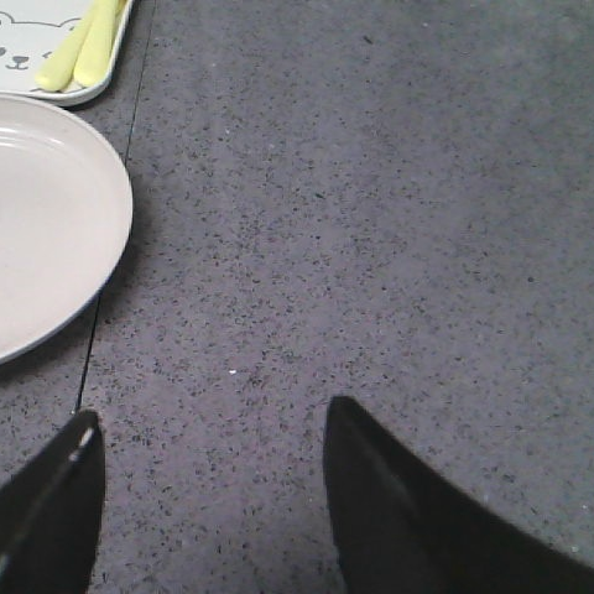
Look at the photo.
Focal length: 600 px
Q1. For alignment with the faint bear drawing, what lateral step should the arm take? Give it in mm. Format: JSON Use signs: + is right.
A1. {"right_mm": -151}

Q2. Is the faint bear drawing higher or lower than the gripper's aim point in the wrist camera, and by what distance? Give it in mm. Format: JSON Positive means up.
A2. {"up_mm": 72}

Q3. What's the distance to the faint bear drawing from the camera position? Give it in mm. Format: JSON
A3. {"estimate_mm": 446}

